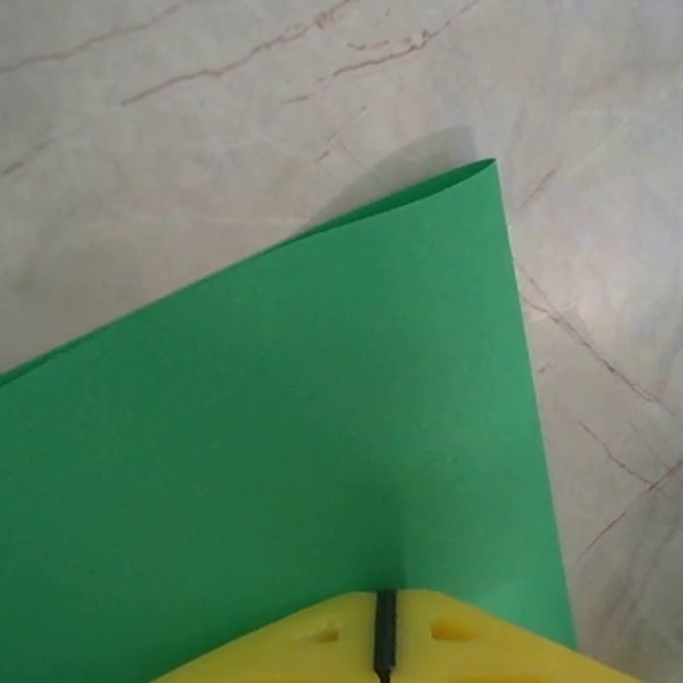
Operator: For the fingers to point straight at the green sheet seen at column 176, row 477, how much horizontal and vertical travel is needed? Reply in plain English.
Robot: Go 0.020 m left and 0.030 m up.
